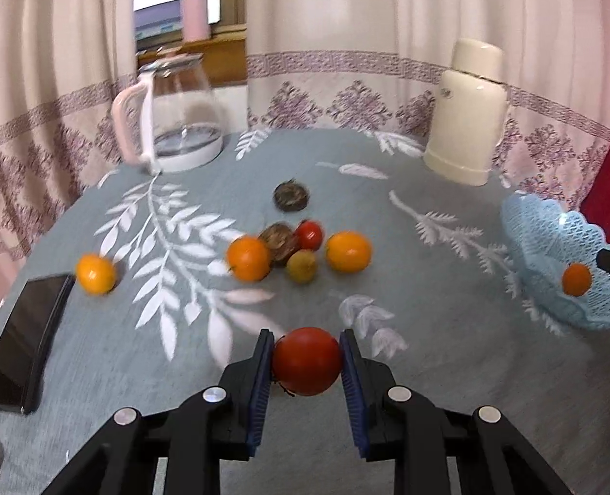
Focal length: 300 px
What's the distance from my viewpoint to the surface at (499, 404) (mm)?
roughly 157 mm
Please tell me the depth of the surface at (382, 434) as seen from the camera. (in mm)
roughly 62 mm
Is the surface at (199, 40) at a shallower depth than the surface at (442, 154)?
no
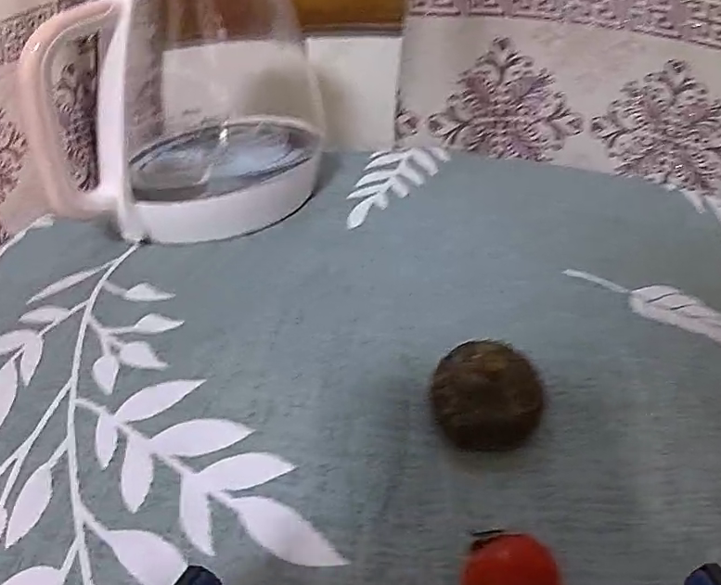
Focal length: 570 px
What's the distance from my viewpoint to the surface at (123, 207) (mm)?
roughly 337 mm
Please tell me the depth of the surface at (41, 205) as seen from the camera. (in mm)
roughly 556 mm
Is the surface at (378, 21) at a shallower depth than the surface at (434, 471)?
no
